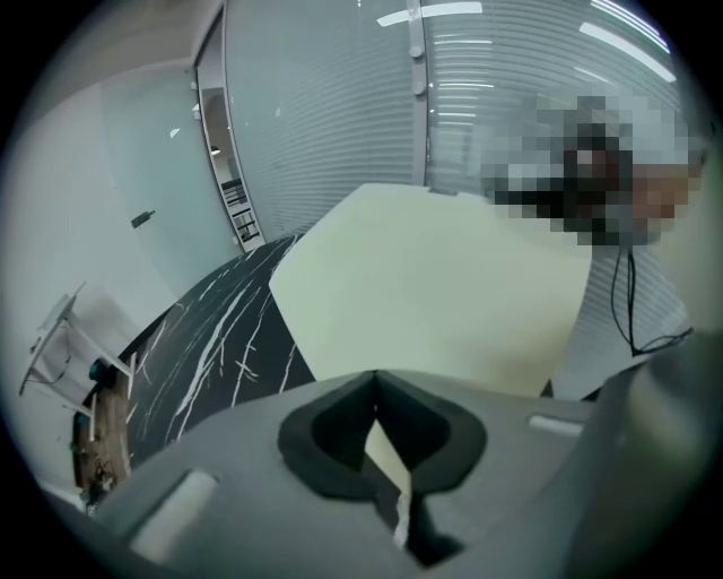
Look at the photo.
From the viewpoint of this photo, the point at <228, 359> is 21.0 centimeters away.
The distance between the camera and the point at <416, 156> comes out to 34.4 centimeters.
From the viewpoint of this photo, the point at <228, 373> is 19.3 centimeters away.
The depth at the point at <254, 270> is 39.7 centimeters.
